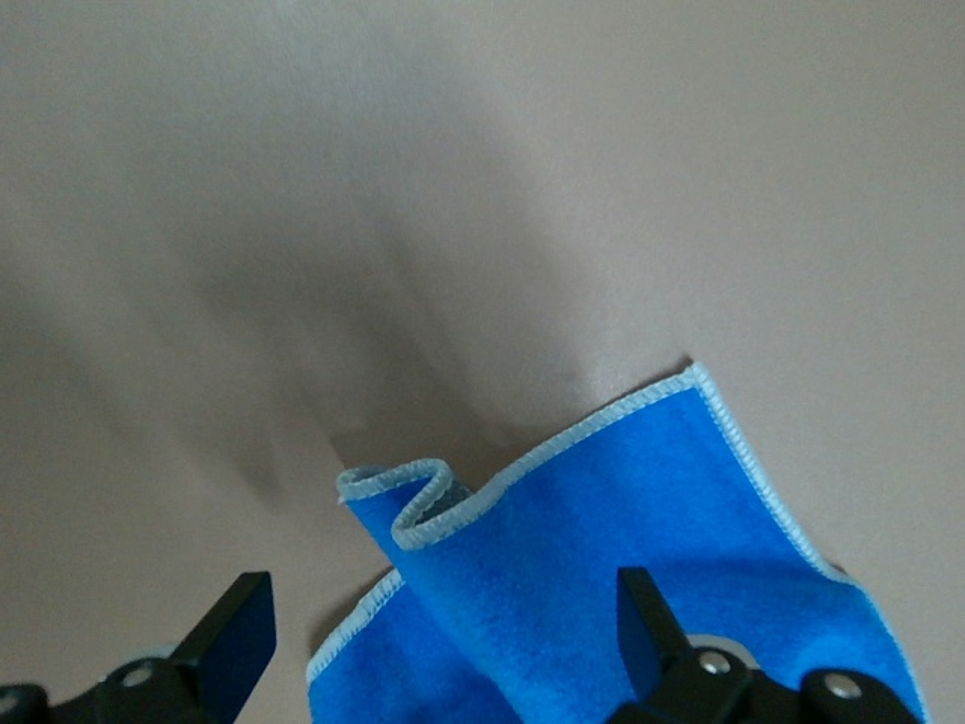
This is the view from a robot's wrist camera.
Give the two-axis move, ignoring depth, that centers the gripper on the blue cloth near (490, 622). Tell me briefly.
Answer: Just 1.2cm to the right and 1.7cm down.
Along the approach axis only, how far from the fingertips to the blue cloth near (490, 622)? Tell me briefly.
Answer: Roughly 0.6cm.
